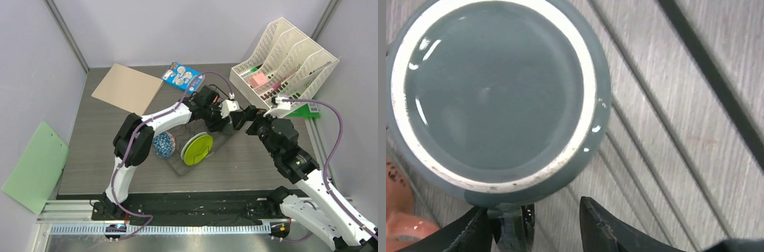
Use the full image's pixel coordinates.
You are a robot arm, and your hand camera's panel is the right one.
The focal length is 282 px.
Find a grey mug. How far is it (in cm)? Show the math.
Location: (495, 93)
Edges: (415, 12), (581, 171)
Span in pixels = √((581 - 415)² + (171 - 12)²) = 230 px
Actual span ≈ 8.1 cm
Depth = focal length · actual span / span in pixels = 282 · 8.1 / 230 = 9.9 cm
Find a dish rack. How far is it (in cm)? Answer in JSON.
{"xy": [638, 172], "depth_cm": 20.9}
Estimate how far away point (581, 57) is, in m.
0.097
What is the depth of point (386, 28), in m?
0.205
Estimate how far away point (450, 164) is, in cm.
10.2
